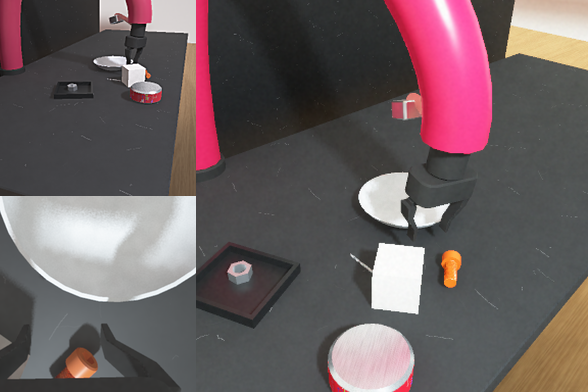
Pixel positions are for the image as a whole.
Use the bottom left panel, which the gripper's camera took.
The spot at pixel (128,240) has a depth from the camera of 16.4 centimeters.
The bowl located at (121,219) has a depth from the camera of 15.9 centimeters.
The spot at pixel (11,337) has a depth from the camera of 18.5 centimeters.
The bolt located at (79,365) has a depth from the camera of 17.0 centimeters.
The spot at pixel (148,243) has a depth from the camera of 16.4 centimeters.
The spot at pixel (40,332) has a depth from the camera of 18.5 centimeters.
